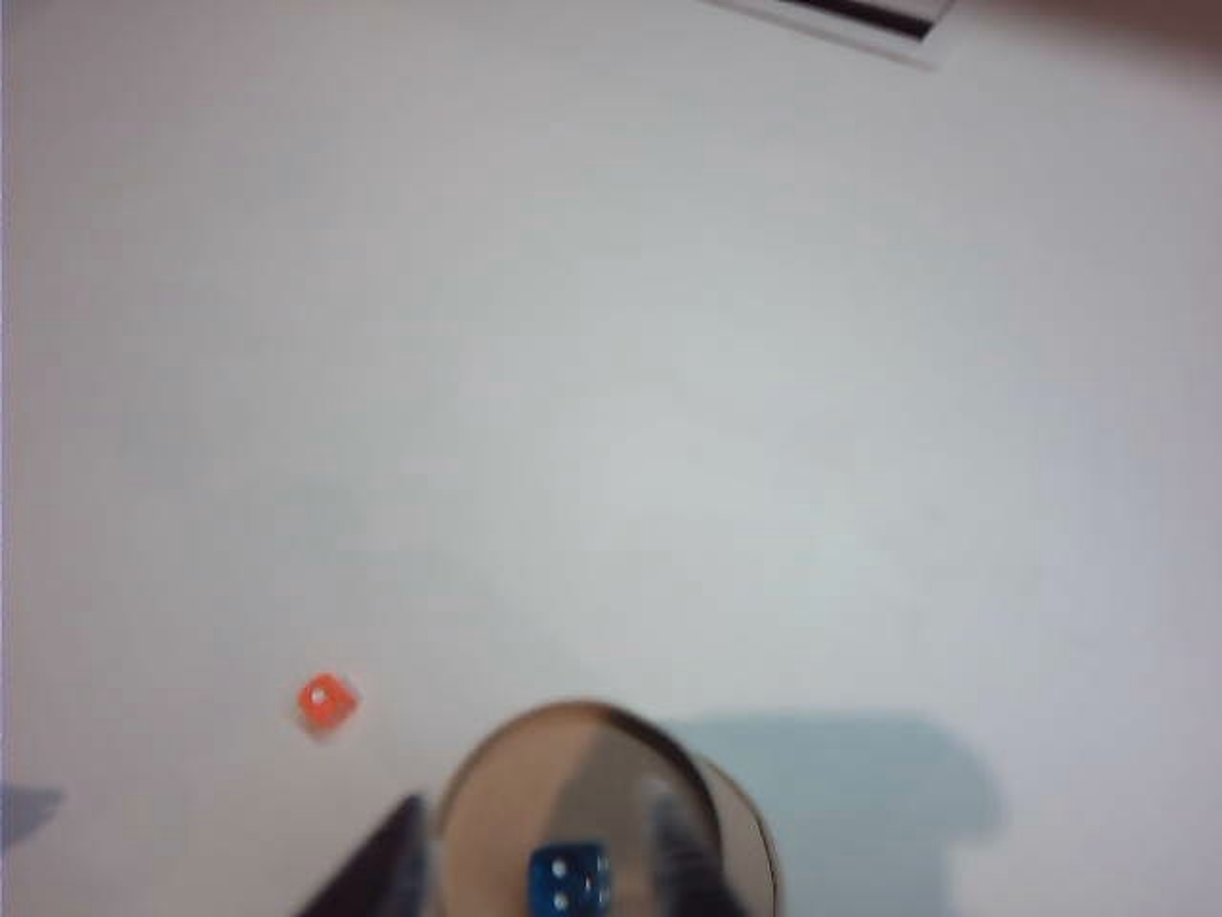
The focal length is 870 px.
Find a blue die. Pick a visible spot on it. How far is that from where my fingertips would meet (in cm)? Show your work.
Where the fingertips would meet: at (540, 794), depth ≈ 9.6 cm
Blue die: at (569, 874), depth ≈ 14.7 cm
Ahead = object depth - fingertip depth = 14.7 - 9.6 = 5.1 cm
Right of the fingertips ≈ 0.0 cm
Down from the fingertips ≈ 3.3 cm
Distance = √(ahead² + right² + down²) = √(5.1² + 0.0² + 3.3²) = 6.1 cm
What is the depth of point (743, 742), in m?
0.244
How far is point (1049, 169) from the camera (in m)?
0.333
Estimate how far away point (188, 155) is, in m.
0.402
